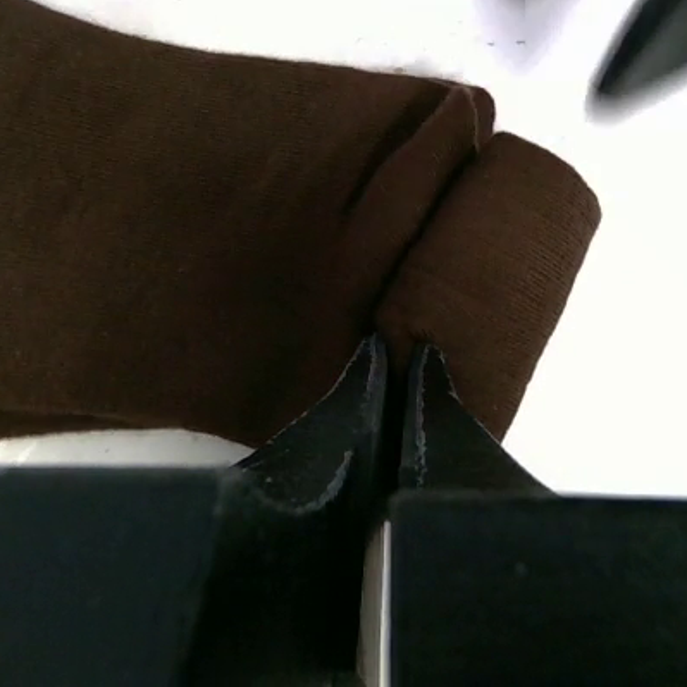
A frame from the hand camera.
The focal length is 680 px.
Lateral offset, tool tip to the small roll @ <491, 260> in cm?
1.9 cm to the right.

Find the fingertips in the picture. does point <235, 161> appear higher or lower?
Higher.

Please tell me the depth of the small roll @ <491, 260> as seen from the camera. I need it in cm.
14.9 cm.

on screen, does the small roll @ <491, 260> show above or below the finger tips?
Above.

